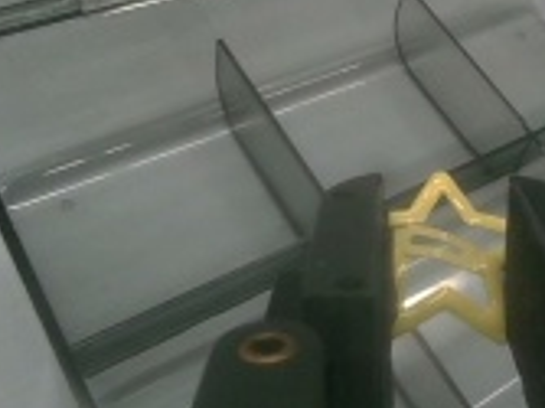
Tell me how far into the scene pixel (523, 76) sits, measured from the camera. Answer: 21.9cm.
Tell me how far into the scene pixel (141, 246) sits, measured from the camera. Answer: 17.6cm.
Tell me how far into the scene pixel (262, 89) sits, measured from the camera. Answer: 20.4cm.
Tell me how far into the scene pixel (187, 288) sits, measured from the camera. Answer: 17.1cm.
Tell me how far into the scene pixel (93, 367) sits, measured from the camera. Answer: 16.0cm.
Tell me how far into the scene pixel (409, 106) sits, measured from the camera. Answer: 20.7cm.
